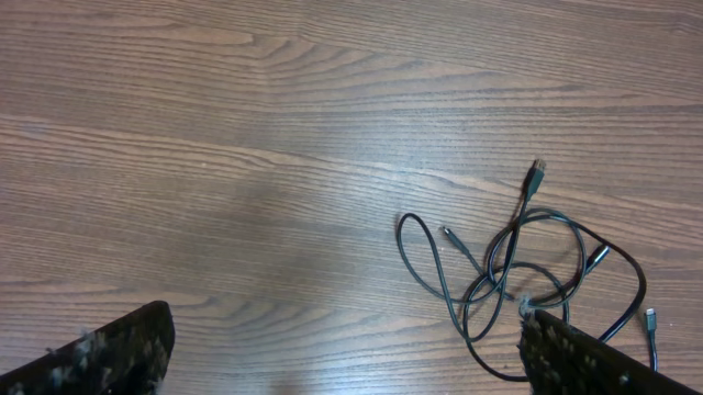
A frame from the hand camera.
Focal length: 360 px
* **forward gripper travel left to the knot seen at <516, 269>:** 26cm
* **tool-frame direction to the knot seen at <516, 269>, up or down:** down
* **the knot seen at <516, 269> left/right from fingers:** 19cm right
